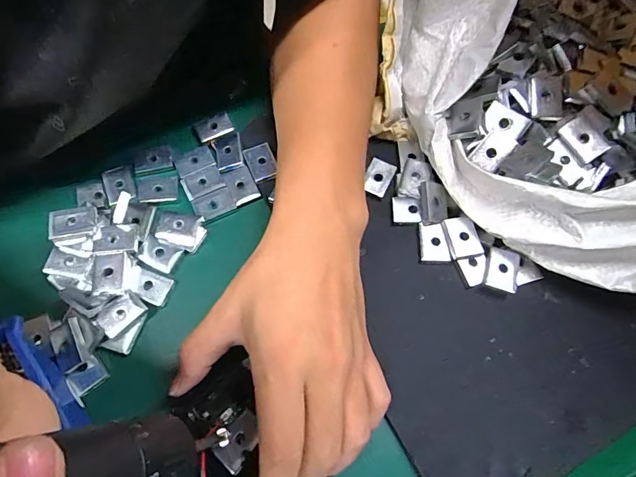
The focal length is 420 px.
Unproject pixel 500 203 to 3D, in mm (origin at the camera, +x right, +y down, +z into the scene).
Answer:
(119, -23, 272)

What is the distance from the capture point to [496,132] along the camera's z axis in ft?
0.901

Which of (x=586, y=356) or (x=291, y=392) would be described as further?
(x=586, y=356)

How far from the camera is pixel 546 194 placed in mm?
251

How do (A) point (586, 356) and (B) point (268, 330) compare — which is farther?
(A) point (586, 356)

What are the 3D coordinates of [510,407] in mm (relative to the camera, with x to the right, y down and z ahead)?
(114, 100, 247)

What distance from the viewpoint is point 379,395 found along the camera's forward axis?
9.04 inches

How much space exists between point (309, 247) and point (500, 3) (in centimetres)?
18.6

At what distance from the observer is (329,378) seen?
0.205 meters

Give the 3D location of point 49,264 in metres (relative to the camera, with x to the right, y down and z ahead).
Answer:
(-0.175, 0.017, 0.272)

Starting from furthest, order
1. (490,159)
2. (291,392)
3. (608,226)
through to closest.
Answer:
1. (490,159)
2. (608,226)
3. (291,392)

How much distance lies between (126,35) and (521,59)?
0.241 m

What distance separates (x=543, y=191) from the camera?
0.252 meters

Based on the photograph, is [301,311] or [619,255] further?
[619,255]

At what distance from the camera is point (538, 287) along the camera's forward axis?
0.897ft

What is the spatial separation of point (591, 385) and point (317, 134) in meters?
0.225

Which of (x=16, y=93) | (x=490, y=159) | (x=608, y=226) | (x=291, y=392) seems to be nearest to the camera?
(x=291, y=392)

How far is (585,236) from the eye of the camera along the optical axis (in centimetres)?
24.7

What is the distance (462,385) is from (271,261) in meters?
0.139

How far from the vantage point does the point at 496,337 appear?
263 mm

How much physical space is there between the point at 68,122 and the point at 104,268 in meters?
0.090

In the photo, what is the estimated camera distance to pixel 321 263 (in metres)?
0.224
